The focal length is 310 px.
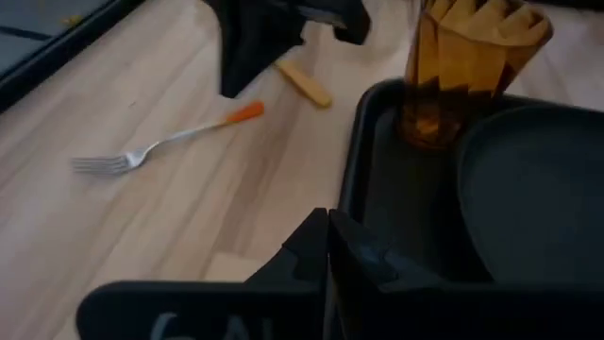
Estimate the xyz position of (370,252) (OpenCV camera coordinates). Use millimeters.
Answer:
(16, 19, 73)

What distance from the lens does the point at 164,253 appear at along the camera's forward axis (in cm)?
21.6

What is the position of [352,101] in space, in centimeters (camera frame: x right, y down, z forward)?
(5.2, -7.7, 33.3)

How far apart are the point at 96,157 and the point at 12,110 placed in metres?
0.11

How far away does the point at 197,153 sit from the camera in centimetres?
27.5

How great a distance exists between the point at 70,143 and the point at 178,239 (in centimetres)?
15.0

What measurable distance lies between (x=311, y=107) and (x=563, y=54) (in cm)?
37.9

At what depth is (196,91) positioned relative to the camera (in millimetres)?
329

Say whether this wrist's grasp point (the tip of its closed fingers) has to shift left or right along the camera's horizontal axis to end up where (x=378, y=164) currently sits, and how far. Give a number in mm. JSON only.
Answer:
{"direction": "right", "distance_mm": 57}

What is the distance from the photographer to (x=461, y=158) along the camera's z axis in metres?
0.24

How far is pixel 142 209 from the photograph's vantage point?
0.778 feet

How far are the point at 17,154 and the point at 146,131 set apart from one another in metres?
0.10

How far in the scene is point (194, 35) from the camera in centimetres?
40.0

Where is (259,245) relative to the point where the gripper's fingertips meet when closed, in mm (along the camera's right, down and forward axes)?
(-44, 34, 115)

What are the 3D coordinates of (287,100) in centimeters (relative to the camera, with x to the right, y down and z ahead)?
(-1.8, -7.7, 32.8)

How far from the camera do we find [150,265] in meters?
0.21

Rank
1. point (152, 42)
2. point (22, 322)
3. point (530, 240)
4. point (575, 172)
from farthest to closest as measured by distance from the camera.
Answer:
point (152, 42)
point (575, 172)
point (530, 240)
point (22, 322)

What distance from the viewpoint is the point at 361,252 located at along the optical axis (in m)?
0.07

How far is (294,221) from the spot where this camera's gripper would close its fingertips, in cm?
13.1

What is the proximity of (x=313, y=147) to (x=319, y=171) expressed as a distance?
2.8cm

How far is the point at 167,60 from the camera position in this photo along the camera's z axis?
36.1 cm

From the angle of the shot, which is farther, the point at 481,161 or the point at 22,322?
the point at 481,161

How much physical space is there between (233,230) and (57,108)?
0.23 metres

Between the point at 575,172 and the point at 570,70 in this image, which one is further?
the point at 570,70

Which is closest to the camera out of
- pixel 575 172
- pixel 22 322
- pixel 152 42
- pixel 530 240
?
pixel 22 322

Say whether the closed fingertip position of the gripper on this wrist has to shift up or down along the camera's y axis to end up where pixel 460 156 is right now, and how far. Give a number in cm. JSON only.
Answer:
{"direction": "up", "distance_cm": 3.2}

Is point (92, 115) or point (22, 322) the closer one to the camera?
point (22, 322)
